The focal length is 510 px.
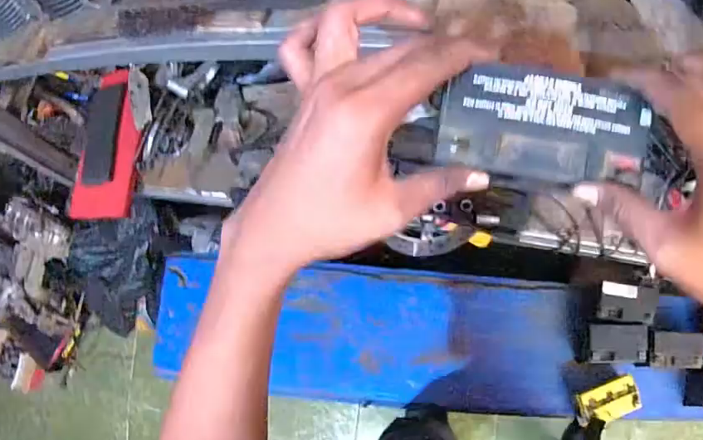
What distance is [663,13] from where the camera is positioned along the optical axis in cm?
41.3

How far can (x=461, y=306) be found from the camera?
95.9 cm

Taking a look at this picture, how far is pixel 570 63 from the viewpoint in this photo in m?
0.405

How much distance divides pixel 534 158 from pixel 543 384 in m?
0.738

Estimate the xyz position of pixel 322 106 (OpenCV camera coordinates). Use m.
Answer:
(-0.016, -0.056, 0.250)

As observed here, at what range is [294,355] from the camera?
97.1cm

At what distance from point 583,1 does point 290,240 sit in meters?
0.366

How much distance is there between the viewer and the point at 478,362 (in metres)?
0.905

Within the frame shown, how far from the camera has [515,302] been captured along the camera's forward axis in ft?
3.056

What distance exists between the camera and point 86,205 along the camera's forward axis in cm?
111.7

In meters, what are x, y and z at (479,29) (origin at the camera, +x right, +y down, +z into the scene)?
(0.107, -0.177, 0.436)

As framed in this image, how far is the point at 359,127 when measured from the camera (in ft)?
0.777

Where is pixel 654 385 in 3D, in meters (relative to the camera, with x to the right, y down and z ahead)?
(0.550, 0.300, 0.786)

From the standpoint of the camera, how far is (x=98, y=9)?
513 mm
